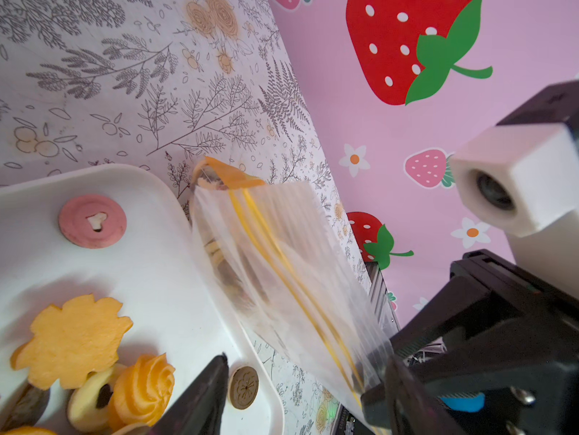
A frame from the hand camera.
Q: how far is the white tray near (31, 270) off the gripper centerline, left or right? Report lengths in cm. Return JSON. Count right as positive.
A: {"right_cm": -14.1}
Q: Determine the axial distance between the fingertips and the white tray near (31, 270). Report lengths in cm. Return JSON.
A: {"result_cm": 3.9}
